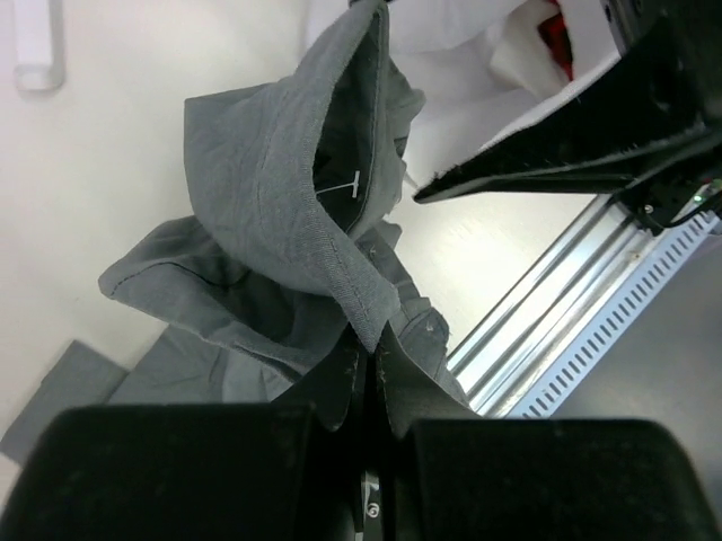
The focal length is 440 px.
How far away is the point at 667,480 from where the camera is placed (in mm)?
30

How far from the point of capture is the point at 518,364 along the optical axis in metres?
0.475

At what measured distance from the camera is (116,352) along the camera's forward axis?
16.41 inches

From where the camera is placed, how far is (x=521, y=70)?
0.472 metres

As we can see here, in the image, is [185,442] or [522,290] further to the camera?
[522,290]

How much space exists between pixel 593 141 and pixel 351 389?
0.332 ft

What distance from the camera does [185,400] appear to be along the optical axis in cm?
41.6

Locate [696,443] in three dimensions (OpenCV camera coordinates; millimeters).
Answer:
(381, 199, 504)

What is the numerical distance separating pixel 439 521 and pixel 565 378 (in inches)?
20.12

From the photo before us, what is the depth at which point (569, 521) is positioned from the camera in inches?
1.14

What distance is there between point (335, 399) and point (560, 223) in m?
0.469

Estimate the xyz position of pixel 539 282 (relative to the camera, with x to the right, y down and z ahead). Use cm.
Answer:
(19.0, 1.2, 48.2)

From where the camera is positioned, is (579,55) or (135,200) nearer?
(579,55)

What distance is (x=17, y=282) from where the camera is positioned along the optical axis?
0.404 metres

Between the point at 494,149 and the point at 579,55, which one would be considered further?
the point at 579,55

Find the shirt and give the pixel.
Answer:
[272, 192]

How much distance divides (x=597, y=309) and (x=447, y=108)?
0.276m

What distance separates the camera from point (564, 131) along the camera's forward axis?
0.129 metres
